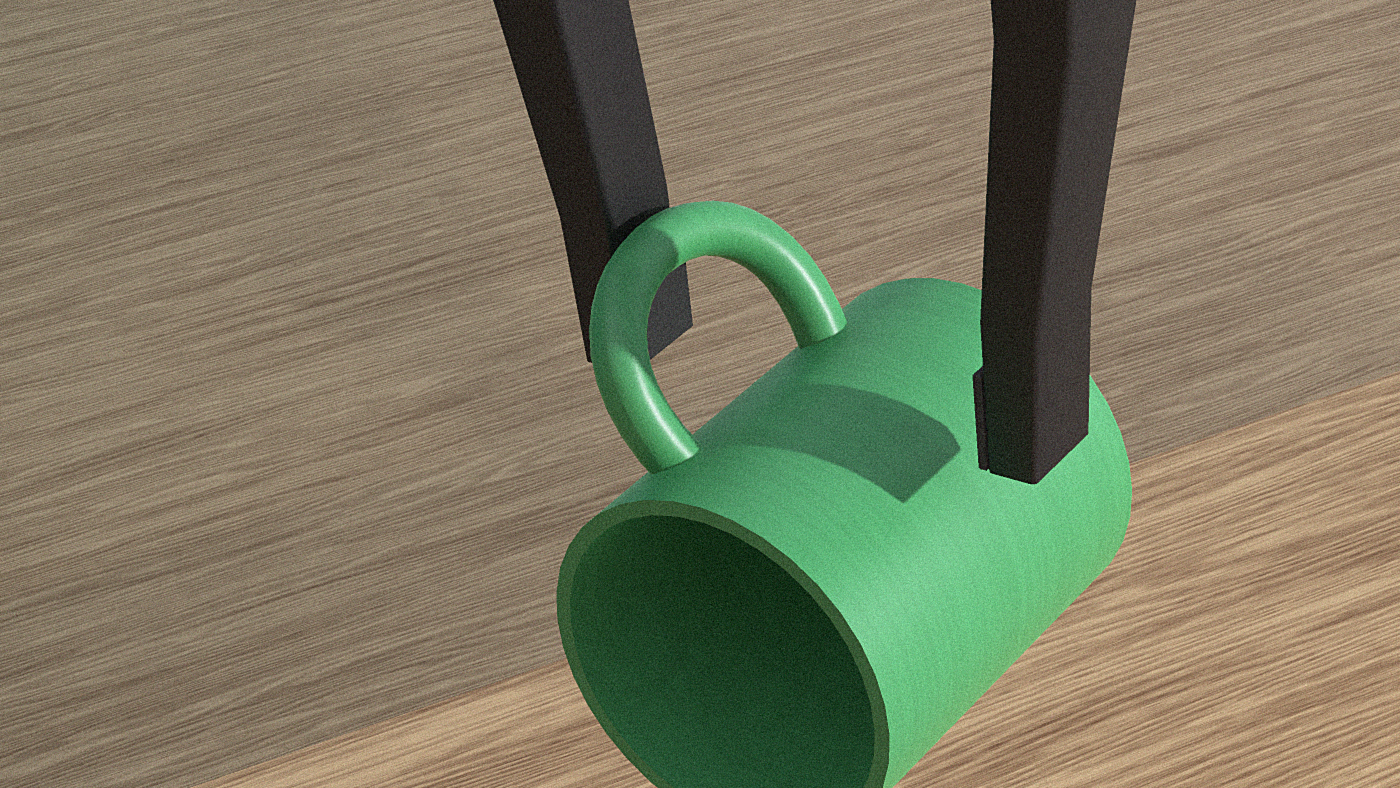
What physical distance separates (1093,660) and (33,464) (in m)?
1.60

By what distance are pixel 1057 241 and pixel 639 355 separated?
8.1 centimetres

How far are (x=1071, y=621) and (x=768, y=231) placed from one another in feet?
1.57

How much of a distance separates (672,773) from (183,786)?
5.140ft

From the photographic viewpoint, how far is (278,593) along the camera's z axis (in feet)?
7.73

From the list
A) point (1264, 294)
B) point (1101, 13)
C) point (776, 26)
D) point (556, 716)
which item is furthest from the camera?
point (776, 26)

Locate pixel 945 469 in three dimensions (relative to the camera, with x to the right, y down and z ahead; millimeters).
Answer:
(42, 13, 601)

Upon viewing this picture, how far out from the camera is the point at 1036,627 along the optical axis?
0.62m

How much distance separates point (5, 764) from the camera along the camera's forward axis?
2.18 metres

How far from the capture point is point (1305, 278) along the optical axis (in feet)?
8.86

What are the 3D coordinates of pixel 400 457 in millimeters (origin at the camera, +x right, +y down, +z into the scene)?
(-217, 46, 2521)

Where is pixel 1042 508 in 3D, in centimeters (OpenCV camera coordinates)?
(6.1, 2.0, 61.4)

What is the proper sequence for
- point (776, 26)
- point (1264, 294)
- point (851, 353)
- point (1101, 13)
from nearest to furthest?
point (1101, 13), point (851, 353), point (1264, 294), point (776, 26)

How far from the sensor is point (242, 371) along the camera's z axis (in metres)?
2.66

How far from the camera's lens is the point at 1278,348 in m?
2.60

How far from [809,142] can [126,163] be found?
59.8 centimetres

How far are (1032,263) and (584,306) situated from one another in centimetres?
10.0

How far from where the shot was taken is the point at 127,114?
10.315 ft

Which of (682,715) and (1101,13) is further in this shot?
(682,715)

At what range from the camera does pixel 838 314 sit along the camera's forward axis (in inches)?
24.90

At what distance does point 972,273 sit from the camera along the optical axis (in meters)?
2.74

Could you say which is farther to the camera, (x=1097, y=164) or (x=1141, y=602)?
(x=1141, y=602)

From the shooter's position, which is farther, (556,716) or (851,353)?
(556,716)
